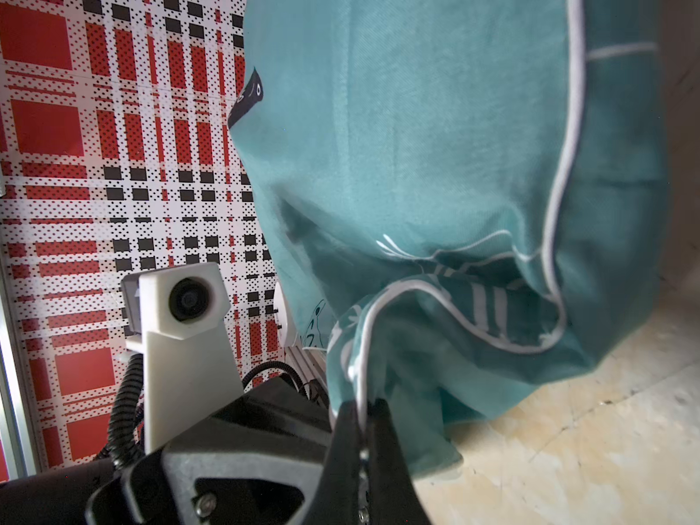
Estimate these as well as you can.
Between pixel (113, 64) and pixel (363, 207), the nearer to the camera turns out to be pixel (363, 207).
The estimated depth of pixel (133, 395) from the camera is 152mm.
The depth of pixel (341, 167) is 119mm.
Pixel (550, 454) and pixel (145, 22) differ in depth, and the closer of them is pixel (550, 454).
